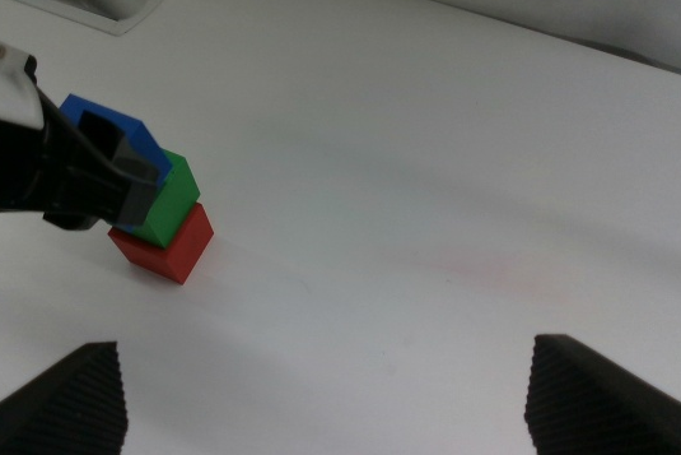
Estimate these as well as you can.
After spinning the image a full circle, would the blue cube at (139, 134) lie right or left of centre?
Answer:
left
If the gripper's shell got scuffed by the green cube at (169, 199), which side, right or left in the camera's view, would the scuff most likely be on?
Answer:
left
